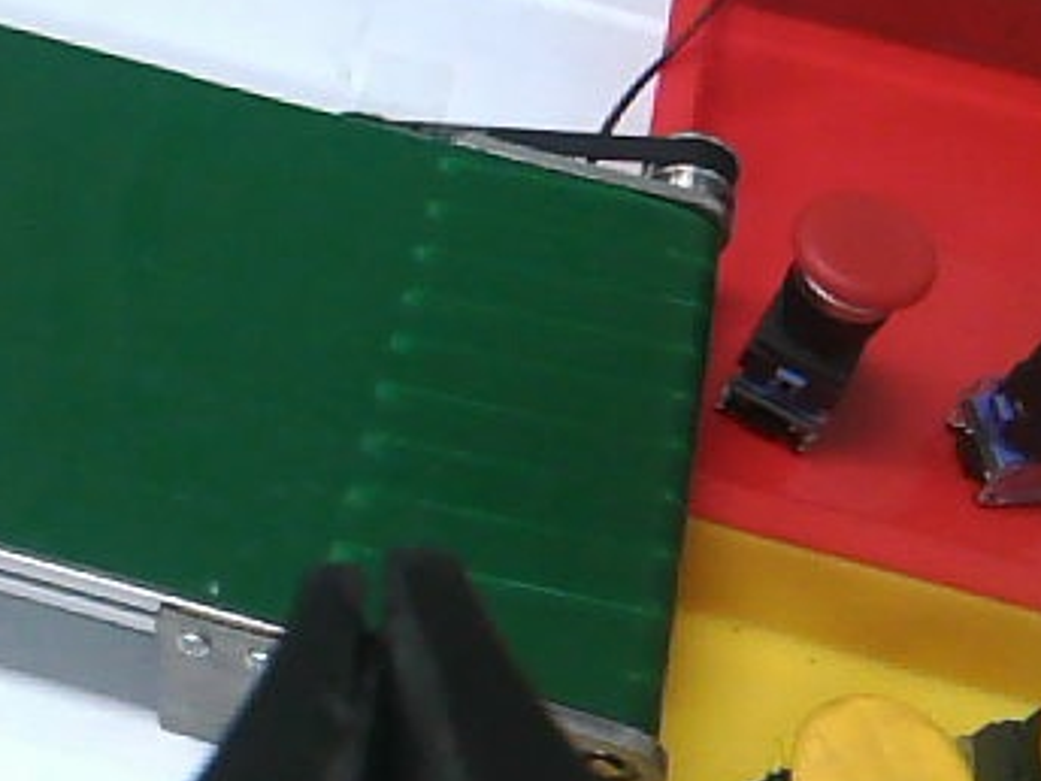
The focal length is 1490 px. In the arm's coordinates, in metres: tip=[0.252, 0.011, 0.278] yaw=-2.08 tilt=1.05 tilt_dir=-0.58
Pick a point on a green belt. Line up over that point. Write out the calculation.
Green belt: pixel (16, 340)
Spot straight below the gripper: below the image
Offset right in the image ≈ -0.067 m
Offset up in the image ≈ 0.164 m
Image right, in the arm's axes = (cos(yaw), sin(yaw)) = (cos(-2.08), sin(-2.08)) = (-0.487, -0.873)
Image up, in the arm's axes = (-sin(yaw), cos(yaw)) = (0.873, -0.487)
Move = offset right · image right + offset up · image up = -0.067 · (-0.487, -0.873) + 0.164 · (0.873, -0.487) = (0.176, -0.021) m
Target = tip + move = (0.252, 0.011) + (0.176, -0.021) = (0.428, -0.010) m
Length of the move = √(0.176² + (-0.021)²) = 0.177 m
Already lined up (within 0.02 m)? 0.177 ≥ 0.02, so no
